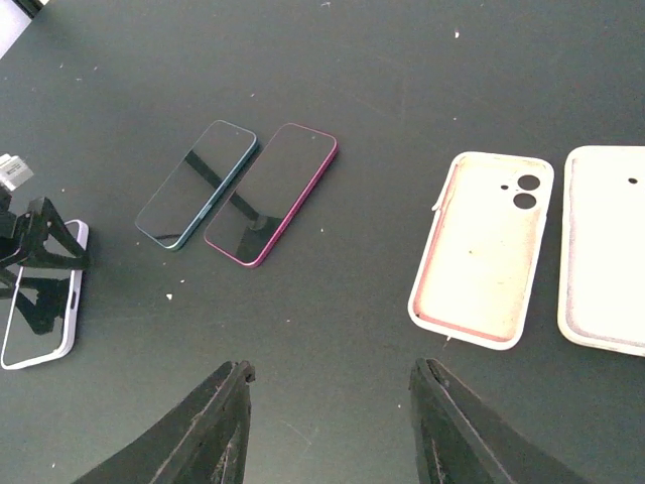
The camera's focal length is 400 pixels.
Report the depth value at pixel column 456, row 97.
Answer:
About 0.365 m.
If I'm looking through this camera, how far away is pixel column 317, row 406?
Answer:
About 0.281 m.
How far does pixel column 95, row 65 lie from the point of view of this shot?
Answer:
About 0.593 m.
